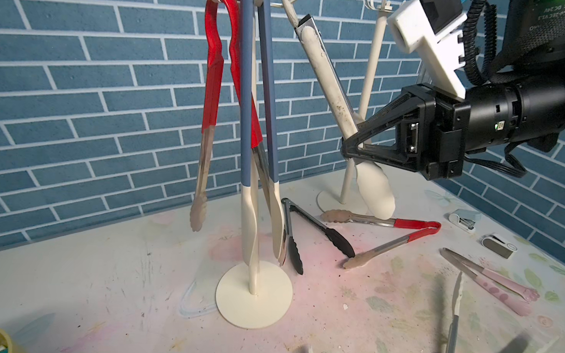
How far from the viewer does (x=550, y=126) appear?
0.217 m

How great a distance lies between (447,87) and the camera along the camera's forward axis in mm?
225

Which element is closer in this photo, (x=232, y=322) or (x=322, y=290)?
(x=232, y=322)

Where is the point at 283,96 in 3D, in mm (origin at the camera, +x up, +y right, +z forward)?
(185, 5, 696)

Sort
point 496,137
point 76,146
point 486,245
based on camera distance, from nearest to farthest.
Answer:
point 496,137 → point 76,146 → point 486,245

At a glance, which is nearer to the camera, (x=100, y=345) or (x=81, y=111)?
(x=100, y=345)

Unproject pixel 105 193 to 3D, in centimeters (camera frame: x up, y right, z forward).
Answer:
(-3.9, -39.4, 60.5)

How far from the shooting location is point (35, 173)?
0.533m

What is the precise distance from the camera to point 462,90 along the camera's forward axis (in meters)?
0.217

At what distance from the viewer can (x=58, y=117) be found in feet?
1.684

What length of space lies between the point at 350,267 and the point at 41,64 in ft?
2.087

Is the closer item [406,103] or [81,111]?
[406,103]

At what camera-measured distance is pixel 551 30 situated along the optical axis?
7.74 inches

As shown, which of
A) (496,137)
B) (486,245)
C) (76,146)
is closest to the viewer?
(496,137)

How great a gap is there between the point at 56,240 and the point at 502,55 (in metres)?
0.751

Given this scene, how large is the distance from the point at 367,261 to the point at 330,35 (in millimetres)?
519

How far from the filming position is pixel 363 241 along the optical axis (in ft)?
1.885

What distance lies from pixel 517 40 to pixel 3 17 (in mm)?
645

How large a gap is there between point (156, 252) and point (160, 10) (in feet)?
1.371

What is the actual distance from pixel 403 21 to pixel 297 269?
15.94 inches

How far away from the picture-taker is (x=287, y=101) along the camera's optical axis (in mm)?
708

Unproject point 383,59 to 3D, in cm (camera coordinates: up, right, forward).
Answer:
(31.4, 29.9, 78.7)

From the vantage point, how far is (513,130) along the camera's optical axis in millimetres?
221
